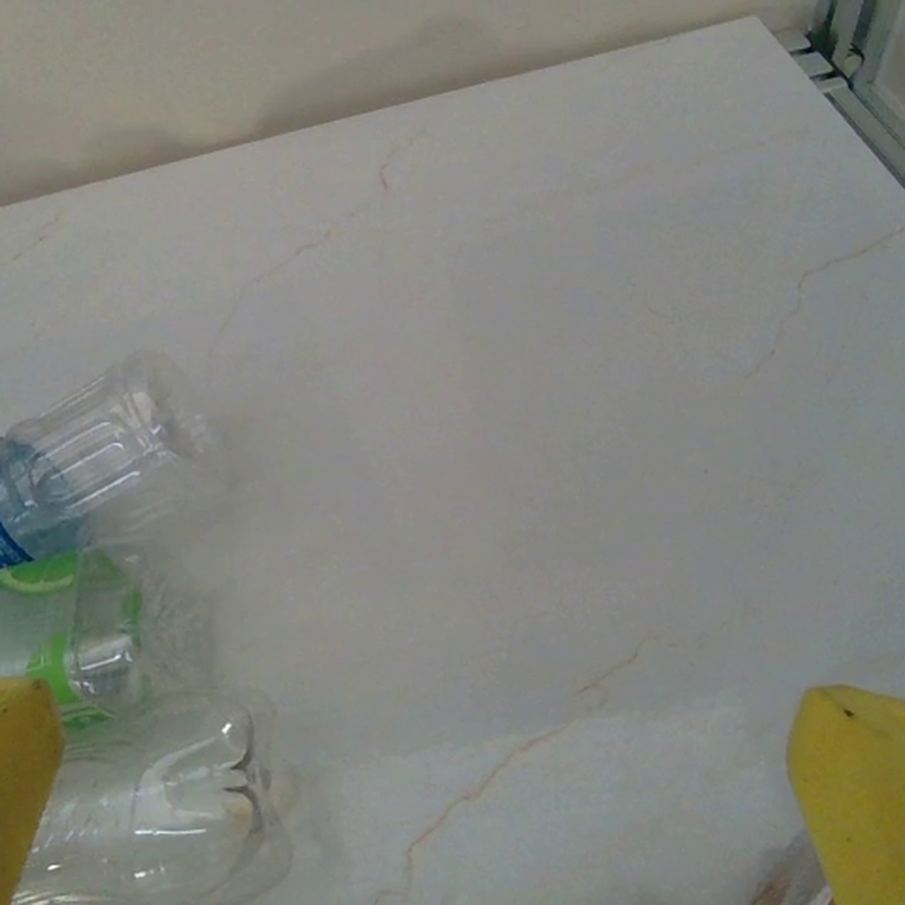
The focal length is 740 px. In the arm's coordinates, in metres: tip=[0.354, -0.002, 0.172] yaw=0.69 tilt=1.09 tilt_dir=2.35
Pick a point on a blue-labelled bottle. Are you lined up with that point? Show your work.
Blue-labelled bottle: pixel (80, 476)
Going straight down, the gripper lands at: (513, 865)
Error right in the image ≈ -0.144 m
Error up in the image ≈ 0.120 m
Image right, in the arm's axes = (cos(yaw), sin(yaw)) = (cos(0.69), sin(0.69)) = (0.771, 0.637)
Image up, in the arm's axes = (-sin(yaw), cos(yaw)) = (-0.637, 0.771)
Move = error right · image right + error up · image up = -0.144 · (0.771, 0.637) + 0.120 · (-0.637, 0.771) = (-0.187, 0.001) m
Goal = tip + move = (0.354, -0.002) + (-0.187, 0.001) = (0.167, -0.001) m
Distance to move = √((-0.187)² + 0.001²) = 0.187 m
Lined up (within 0.02 m)? 0.187 ≥ 0.02, so no
